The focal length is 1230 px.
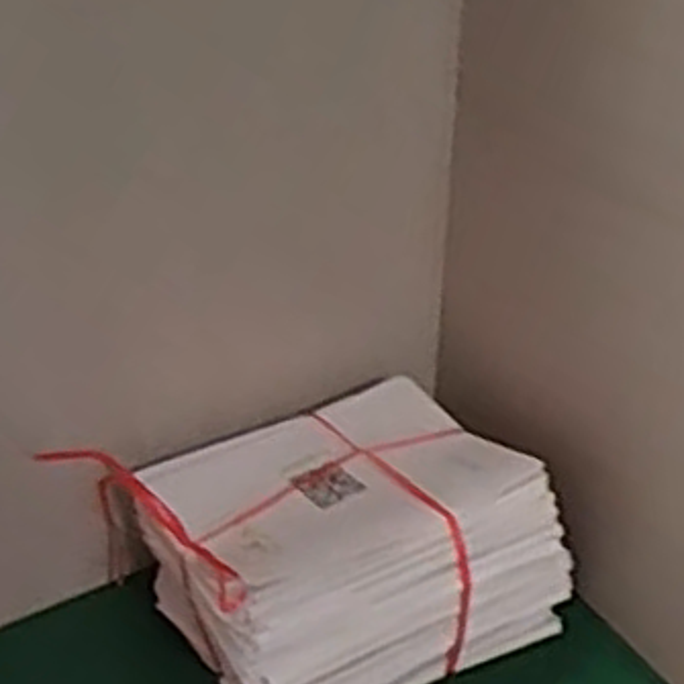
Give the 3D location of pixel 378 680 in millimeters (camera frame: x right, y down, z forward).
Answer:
(21, 198, 737)

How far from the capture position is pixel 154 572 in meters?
0.83

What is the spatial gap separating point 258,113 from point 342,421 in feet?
0.71

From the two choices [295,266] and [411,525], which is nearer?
[411,525]

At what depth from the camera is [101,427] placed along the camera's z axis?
0.78m

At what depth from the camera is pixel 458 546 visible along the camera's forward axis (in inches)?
28.31

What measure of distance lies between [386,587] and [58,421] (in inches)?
9.12

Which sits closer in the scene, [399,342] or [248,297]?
[248,297]

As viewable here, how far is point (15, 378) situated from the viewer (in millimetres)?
740

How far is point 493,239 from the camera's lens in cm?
80.3

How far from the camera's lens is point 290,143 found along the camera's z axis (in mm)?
759

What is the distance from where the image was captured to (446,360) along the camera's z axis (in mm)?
873

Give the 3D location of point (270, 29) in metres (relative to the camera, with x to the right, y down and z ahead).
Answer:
(-0.042, -0.185, 0.717)

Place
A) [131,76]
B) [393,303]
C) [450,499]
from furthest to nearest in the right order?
[393,303] → [450,499] → [131,76]

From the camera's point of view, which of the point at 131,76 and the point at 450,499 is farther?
the point at 450,499

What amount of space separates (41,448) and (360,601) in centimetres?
22.9

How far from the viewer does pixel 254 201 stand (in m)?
0.76

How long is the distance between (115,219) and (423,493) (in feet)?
0.81

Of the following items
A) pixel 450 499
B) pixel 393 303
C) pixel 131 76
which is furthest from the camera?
pixel 393 303

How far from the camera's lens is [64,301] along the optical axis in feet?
2.39

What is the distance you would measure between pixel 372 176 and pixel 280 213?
68mm

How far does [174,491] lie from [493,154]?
0.29 metres

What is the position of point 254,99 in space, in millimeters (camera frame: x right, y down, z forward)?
(-53, -146, 730)
